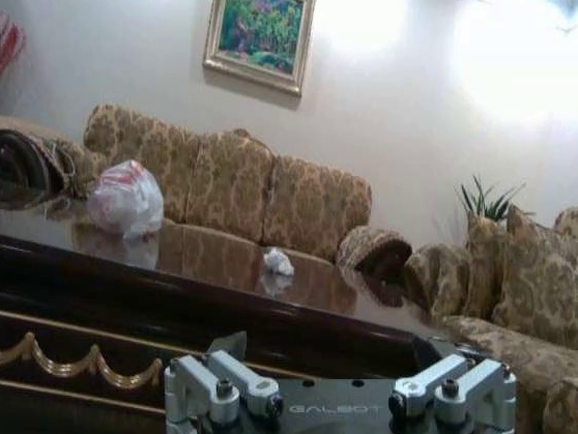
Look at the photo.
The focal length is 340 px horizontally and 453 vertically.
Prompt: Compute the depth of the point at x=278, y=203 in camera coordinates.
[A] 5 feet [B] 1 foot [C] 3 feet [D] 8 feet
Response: D

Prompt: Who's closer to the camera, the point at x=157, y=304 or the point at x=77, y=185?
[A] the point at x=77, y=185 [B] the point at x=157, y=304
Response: B

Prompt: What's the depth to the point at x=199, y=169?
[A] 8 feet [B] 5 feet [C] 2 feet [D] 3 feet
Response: A

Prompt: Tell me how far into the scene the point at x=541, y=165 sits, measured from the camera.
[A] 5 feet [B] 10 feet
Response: B

